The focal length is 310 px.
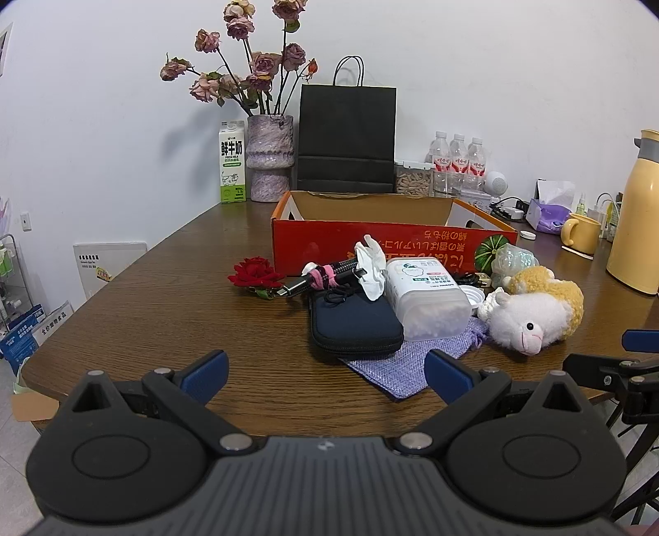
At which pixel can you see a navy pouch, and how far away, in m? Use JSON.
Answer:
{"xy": [354, 324], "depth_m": 0.232}

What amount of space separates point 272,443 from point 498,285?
357 mm

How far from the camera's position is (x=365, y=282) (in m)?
0.264

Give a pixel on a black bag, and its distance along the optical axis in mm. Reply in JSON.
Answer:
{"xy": [346, 136], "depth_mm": 731}

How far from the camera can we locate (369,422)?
0.590ft

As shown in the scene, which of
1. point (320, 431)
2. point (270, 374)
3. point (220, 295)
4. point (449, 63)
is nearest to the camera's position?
point (320, 431)

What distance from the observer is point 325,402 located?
19.7 centimetres

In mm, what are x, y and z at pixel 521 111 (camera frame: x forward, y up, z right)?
(750, 539, 636)

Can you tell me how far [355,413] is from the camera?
188mm

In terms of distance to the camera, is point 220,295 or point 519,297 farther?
point 220,295

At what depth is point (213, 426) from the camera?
6.4 cm

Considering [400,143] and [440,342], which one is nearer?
[440,342]

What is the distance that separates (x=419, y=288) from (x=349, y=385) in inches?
3.98

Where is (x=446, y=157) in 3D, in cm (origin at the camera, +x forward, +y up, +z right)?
(80.3, 34.5, 34.8)

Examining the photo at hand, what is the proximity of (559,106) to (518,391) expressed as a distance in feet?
3.846

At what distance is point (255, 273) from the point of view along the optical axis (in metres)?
0.317

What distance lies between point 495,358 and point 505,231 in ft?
0.640

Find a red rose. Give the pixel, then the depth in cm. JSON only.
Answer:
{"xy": [255, 272], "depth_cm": 31.8}

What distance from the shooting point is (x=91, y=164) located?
841 mm

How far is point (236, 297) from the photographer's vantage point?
0.325 metres
